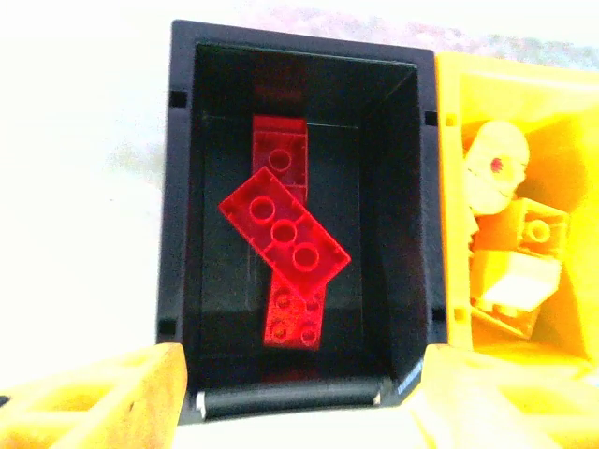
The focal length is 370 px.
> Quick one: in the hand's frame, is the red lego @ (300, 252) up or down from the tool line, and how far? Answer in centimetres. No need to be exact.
3 down
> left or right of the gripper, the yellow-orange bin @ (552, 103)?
right
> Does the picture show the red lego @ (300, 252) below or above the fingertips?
above
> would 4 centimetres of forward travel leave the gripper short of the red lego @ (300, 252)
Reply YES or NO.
YES
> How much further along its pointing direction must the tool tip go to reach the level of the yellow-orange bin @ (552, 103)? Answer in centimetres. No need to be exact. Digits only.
15
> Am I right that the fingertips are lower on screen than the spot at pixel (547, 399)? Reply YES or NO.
NO
